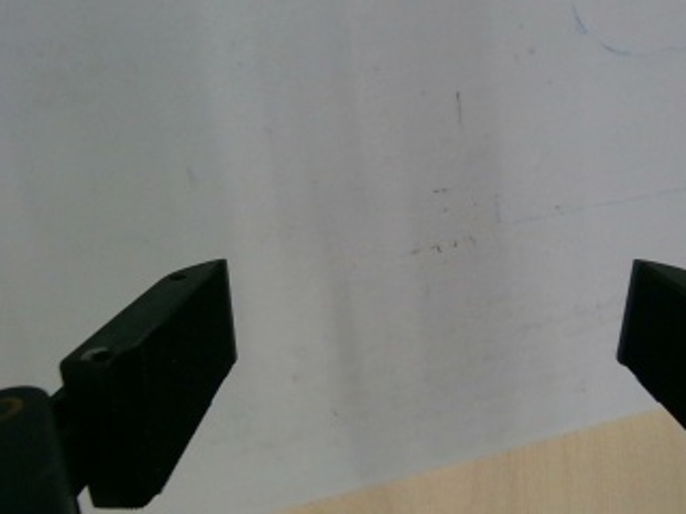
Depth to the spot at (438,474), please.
In camera coordinates, the spot at (438,474) has a depth of 0.238 m.
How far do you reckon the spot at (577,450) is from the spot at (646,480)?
The 3D distance between the spot at (577,450) and the spot at (646,480) comes to 0.050 m.
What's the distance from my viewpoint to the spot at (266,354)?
The spot at (266,354) lies at roughly 0.221 m from the camera.
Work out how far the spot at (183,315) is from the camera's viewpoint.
The z-distance from the camera to the spot at (183,315) is 0.081 m.
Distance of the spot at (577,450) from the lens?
The picture puts the spot at (577,450) at a depth of 0.244 m.
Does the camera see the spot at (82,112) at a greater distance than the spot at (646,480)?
no
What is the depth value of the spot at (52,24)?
The spot at (52,24) sits 0.193 m from the camera.
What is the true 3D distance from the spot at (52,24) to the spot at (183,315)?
In the real scene, the spot at (52,24) and the spot at (183,315) are separated by 0.175 m, point to point.
